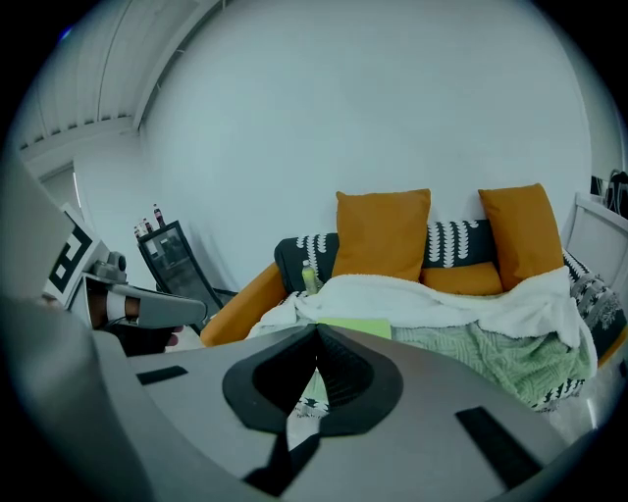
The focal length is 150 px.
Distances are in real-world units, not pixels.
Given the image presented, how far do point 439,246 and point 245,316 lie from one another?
3.034 feet

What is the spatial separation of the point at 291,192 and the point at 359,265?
543 mm

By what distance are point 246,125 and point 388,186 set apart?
0.914m

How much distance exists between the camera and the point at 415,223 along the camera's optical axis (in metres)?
0.462

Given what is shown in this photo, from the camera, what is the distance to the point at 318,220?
0.779 metres

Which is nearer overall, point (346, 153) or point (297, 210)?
point (346, 153)

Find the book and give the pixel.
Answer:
[358,326]

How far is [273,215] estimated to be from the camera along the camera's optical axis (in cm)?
88.5

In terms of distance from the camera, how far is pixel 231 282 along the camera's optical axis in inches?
57.50

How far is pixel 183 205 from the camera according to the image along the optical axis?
1346 millimetres

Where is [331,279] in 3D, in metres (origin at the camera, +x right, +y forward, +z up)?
(0.054, 0.595, -0.104)

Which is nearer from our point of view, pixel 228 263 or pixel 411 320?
pixel 411 320

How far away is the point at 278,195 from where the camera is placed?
0.817 metres

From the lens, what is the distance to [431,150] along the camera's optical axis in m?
0.443

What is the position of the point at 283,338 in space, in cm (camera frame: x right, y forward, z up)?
(-2.1, 8.2, -5.1)

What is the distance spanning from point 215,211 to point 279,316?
1.081 meters

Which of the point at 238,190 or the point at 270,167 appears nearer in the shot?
the point at 270,167

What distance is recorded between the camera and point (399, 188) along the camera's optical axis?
0.567m
